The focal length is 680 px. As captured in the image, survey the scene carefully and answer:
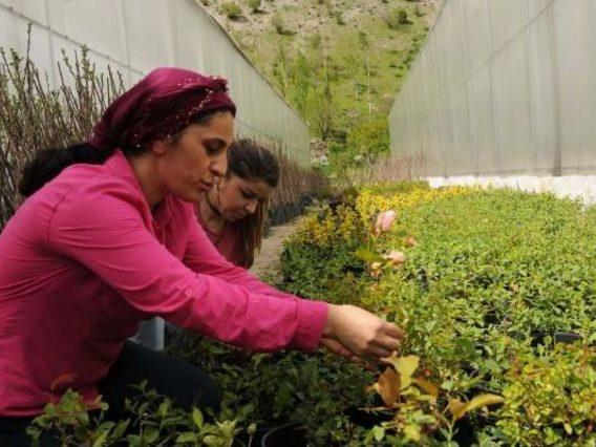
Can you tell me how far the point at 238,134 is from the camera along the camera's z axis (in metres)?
11.7

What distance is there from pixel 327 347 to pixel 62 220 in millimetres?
685

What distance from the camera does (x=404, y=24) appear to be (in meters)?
74.9

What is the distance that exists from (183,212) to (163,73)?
19.4 inches

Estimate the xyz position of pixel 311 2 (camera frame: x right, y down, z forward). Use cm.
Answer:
(151, -2541, 7861)

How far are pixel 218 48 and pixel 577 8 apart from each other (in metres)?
6.94

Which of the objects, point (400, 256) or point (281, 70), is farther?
point (281, 70)

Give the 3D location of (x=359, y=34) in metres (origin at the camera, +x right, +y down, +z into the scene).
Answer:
(6.59, -20.31, 73.20)

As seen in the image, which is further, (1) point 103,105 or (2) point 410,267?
(1) point 103,105

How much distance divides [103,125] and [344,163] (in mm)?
27301

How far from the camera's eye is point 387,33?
73.4m

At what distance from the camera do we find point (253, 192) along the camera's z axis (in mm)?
2855

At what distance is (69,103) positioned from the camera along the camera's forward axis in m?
4.08

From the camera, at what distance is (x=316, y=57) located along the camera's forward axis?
69.0 meters

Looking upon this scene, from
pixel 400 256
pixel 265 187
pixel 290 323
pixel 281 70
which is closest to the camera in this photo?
pixel 290 323

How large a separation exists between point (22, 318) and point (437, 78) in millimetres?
17180

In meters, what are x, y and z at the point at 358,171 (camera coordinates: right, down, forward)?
(1.87, -1.60, 21.09)

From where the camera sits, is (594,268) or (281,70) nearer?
(594,268)

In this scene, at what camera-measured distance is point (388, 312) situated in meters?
2.17

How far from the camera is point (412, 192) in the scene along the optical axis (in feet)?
37.5

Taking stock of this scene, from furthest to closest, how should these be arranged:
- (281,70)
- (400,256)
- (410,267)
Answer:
(281,70) → (410,267) → (400,256)

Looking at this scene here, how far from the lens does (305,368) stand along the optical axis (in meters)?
1.92

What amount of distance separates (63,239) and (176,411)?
1.58 ft
